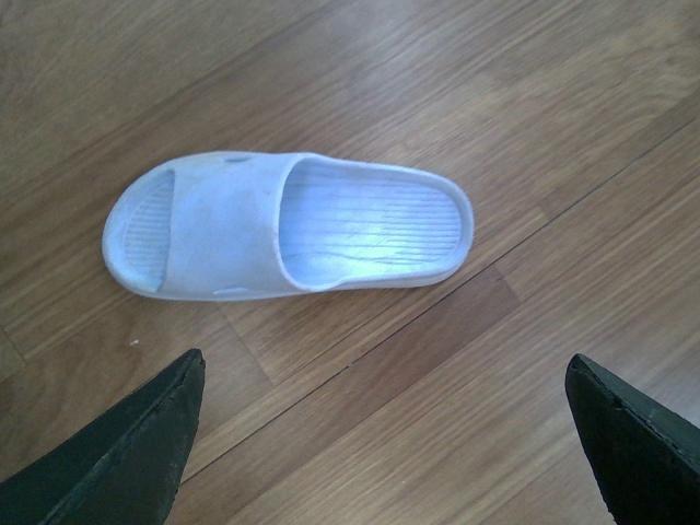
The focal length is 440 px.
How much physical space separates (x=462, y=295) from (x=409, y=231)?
5.9 centimetres

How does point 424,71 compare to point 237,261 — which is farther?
point 424,71

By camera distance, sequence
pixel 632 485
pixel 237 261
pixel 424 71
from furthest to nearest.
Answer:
pixel 424 71, pixel 237 261, pixel 632 485

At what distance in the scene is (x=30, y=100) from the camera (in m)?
0.288

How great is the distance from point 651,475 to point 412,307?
22.6 cm

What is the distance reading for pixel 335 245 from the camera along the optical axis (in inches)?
11.53

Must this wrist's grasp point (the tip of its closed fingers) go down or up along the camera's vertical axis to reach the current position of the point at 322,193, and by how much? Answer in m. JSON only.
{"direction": "up", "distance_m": 0.073}

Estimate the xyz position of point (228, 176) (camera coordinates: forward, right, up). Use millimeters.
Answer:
(254, -71, 53)

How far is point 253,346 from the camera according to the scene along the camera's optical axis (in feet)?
0.948

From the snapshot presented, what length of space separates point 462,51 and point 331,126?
0.373 ft

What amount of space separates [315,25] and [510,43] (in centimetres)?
14.5

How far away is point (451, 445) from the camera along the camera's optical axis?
0.969 ft

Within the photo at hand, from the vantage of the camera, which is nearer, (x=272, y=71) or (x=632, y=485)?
(x=632, y=485)

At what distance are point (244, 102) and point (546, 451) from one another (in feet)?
1.051

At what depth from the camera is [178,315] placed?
0.947 feet

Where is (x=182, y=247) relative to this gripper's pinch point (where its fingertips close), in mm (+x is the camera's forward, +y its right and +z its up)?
(152, -106, 34)

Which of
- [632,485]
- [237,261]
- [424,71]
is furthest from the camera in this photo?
[424,71]

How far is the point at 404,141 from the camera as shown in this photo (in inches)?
12.14

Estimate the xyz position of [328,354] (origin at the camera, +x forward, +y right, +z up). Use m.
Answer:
(0.292, -0.014, -0.058)

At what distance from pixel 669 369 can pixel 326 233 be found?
10.53 inches

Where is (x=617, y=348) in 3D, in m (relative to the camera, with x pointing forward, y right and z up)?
(0.312, 0.193, -0.058)

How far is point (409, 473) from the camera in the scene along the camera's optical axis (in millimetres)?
291

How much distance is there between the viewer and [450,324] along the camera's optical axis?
30.2 centimetres

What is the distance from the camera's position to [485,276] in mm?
307

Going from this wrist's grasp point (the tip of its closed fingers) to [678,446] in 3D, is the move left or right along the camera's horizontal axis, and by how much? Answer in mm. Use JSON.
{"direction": "right", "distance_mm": 45}

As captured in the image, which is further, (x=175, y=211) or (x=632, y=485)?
(x=175, y=211)

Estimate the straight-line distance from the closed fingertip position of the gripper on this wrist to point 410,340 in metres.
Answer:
0.202
